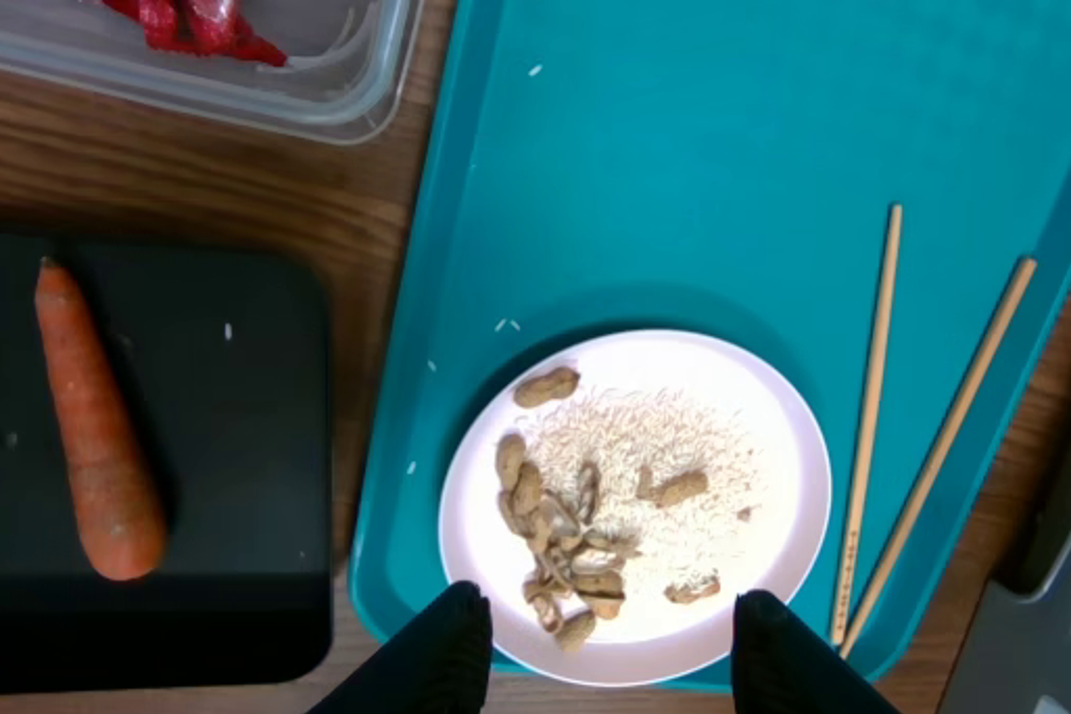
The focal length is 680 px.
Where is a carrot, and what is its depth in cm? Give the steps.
Position in the image: (117, 504)
Opposite edges: (71, 275), (132, 576)
Size in pixels = √((132 - 71)² + (576 - 275)²) = 307 px
Physical size ≈ 12.0 cm
Depth = focal length × physical size / size in pixels = 680 × 12.0 / 307 = 26.6 cm
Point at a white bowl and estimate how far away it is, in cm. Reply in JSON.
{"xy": [637, 362], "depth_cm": 30.9}
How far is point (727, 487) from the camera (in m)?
0.34
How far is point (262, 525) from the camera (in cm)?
30.0
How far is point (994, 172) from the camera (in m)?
0.32
